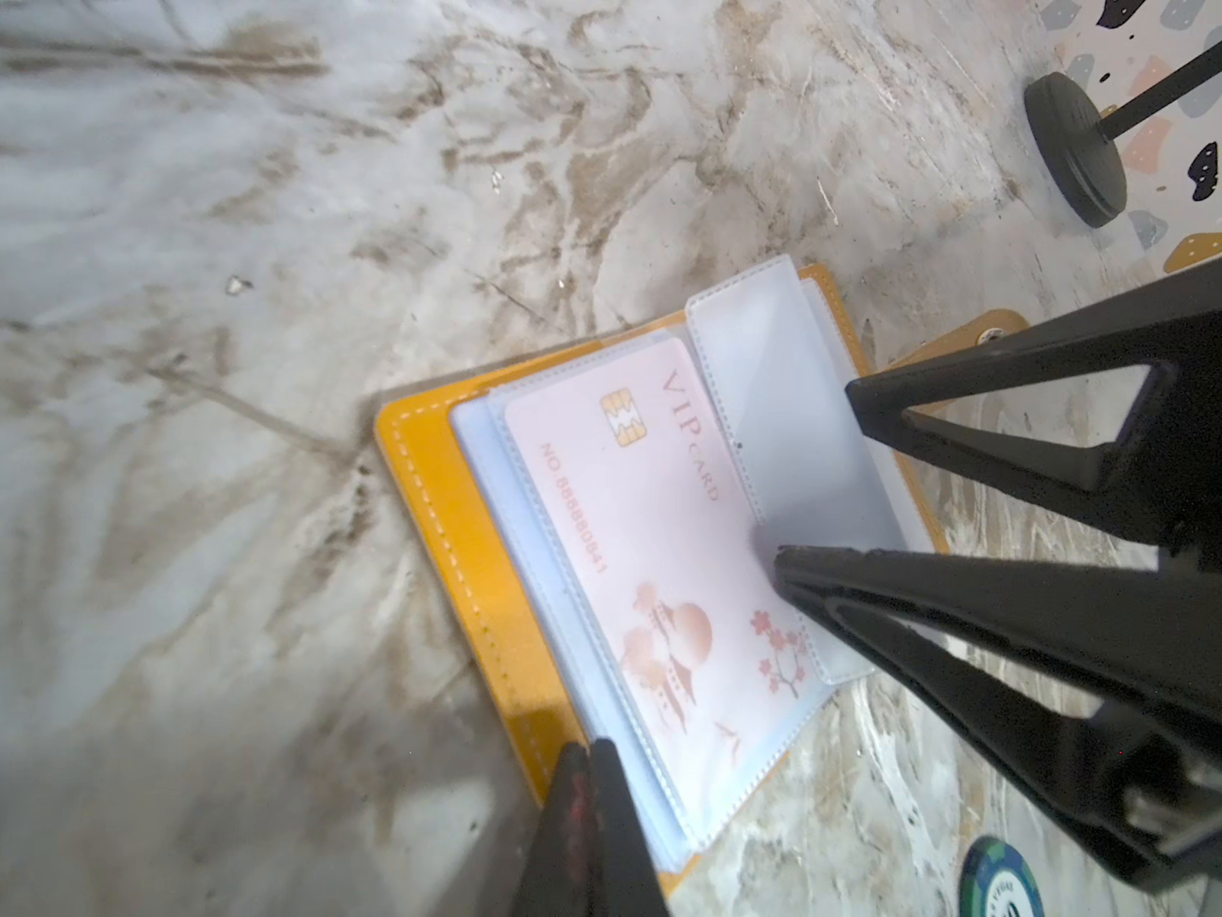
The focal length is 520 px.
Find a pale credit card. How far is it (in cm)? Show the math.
Pixel: (619, 434)
Edges: (587, 366), (759, 746)
Size in the image = sqrt((759 - 587)^2 + (746 - 366)^2) = 417 px
Actual size ≈ 8.6 cm
Distance from the camera = focal length * actual size / size in the image = 520 * 8.6 / 417 = 10.7 cm
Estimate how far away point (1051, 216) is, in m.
0.343
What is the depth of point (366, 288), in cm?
10.4
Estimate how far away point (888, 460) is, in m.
0.165
